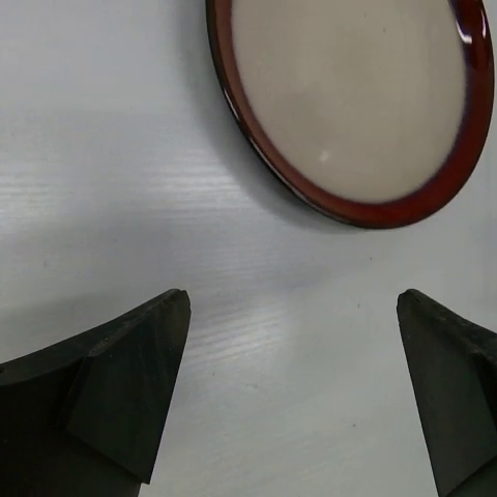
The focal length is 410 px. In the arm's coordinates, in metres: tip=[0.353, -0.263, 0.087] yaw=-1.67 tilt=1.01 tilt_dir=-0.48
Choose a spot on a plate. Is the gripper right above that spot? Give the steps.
Plate: at (360, 98)
Going straight down, the gripper lands at: (228, 287)
Gap right in the picture ≈ 0.081 m
Gap up in the picture ≈ 0.112 m
Picture right, in the arm's axes = (cos(yaw), sin(yaw)) = (cos(-1.67), sin(-1.67)) = (-0.099, -0.995)
Picture up, in the arm's axes = (-sin(yaw), cos(yaw)) = (0.995, -0.099)
Move = gap right × picture right + gap up × picture up = 0.081 × (-0.099, -0.995) + 0.112 × (0.995, -0.099) = (0.103, -0.092) m
New position = tip + move = (0.353, -0.263) + (0.103, -0.092) = (0.456, -0.355) m
Length of the move = √(0.103² + (-0.092)²) = 0.138 m
Lined up (within 0.02 m)? 0.138 ≥ 0.02, so no
